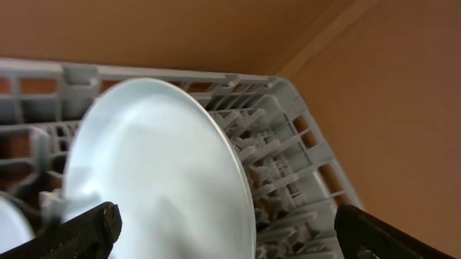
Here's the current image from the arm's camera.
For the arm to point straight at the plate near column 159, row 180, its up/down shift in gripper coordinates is 0.03m down.
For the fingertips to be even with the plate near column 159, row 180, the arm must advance 0.07m.
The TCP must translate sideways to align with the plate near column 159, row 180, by 0.05m left.
